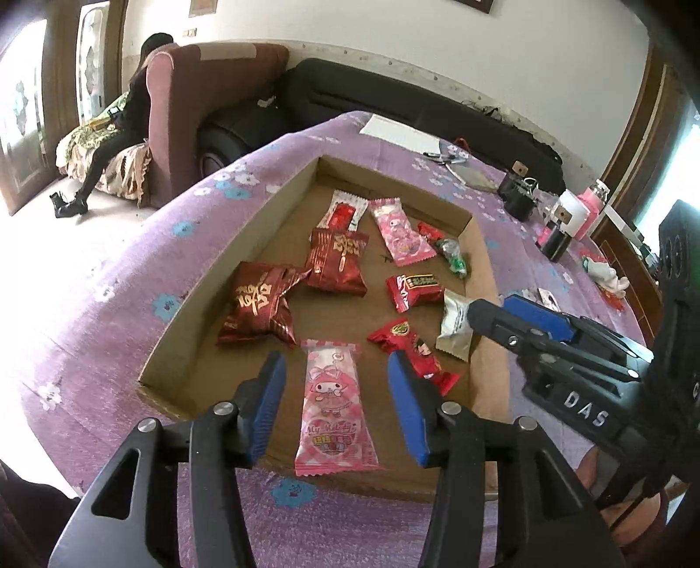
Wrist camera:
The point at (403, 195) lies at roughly 299 millimetres from the camera.
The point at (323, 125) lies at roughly 472 millimetres from the camera.
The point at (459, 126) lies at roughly 1200 millimetres from the camera.
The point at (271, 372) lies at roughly 98 millimetres from the camera.
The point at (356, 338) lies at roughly 184 millimetres from the camera.
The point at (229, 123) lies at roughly 1019 millimetres from the camera.
